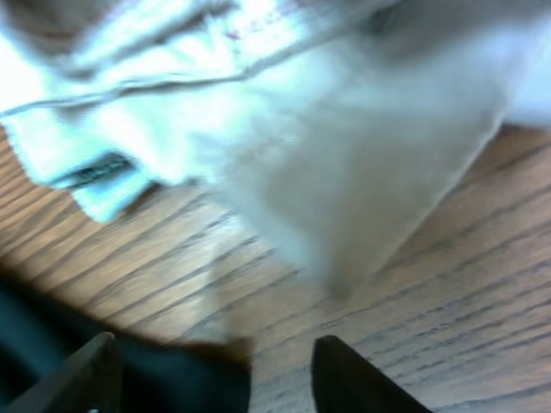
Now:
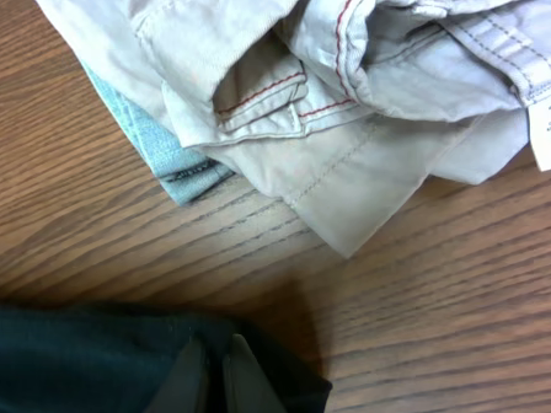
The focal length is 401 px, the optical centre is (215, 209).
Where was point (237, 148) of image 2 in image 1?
[116, 105]
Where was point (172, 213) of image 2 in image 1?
[104, 233]
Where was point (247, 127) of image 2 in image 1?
[124, 63]
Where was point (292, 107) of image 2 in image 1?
[212, 18]
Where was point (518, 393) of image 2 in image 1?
out of view
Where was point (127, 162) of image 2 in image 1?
hidden
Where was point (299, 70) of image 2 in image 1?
out of view
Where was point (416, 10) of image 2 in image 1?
out of view
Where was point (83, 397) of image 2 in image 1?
out of view
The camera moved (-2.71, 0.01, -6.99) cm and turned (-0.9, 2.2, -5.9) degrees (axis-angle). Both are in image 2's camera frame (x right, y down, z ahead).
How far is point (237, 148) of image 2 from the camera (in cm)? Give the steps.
Match in image 1: (116, 105)
Lens distortion: small
With the camera's turn undone = (116, 105) rotated by (0.9, -2.2, 5.9) degrees = (111, 87)
Shift in x = 111 - 237 = -126 px
Pixels from centre = 111 - 215 = -104 px
Depth = (focal length × move right - pixels from centre × move ahead) / shift = (401 × (-2.71) - (-104) × (-6.99)) / (-126) = (-1086.71 - 726.96) / (-126) = -1813.67 / (-126) = 14.4 cm
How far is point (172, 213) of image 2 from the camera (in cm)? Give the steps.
Match in image 1: (104, 233)
Lens distortion: small
With the camera's turn undone = (104, 233) rotated by (0.9, -2.2, 5.9) degrees = (86, 214)
Shift in x = 86 - 172 = -86 px
Pixels from centre = 86 - 215 = -129 px
Depth = (focal length × move right - pixels from centre × move ahead) / shift = (401 × (-2.71) - (-129) × (-6.99)) / (-86) = (-1086.71 - 901.71) / (-86) = -1988.42 / (-86) = 23.1 cm
